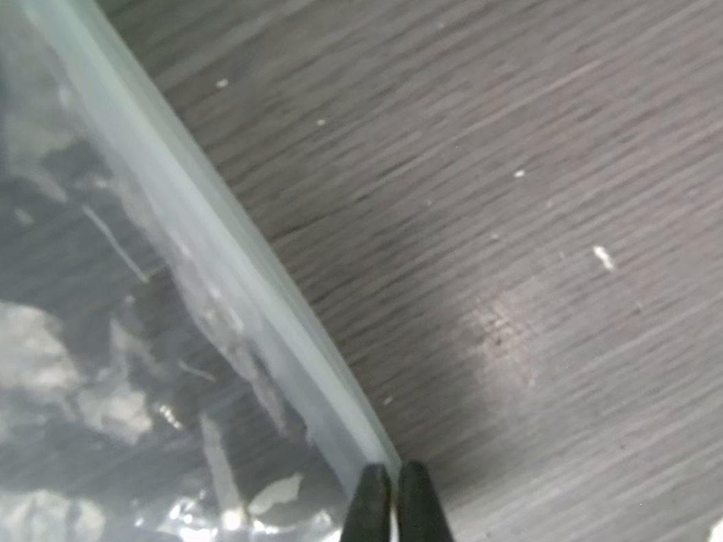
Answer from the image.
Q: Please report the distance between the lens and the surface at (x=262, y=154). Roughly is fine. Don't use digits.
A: Three inches
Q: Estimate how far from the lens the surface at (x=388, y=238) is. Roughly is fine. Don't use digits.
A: Three inches
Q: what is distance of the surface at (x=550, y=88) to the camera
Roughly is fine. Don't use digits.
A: Three inches
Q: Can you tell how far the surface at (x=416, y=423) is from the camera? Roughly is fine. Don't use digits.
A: Four inches
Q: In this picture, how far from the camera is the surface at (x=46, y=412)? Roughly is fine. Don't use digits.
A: Four inches
